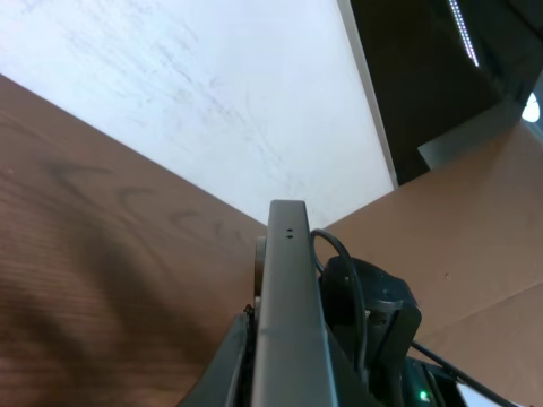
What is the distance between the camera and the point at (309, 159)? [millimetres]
Estimated at 790 mm.
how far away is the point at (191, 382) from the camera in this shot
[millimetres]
I'd estimate 63 mm.
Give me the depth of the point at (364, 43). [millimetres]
Somewhere near 557 mm.
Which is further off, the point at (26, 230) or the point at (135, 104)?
The point at (135, 104) sits farther back.
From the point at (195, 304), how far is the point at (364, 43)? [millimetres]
The distance is about 460 mm.
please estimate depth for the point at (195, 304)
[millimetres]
It's roughly 507 mm from the lens.
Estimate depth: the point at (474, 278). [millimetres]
The point at (474, 278) sits about 956 mm away.
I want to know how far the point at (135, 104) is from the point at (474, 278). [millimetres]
Somewhere around 922 mm.
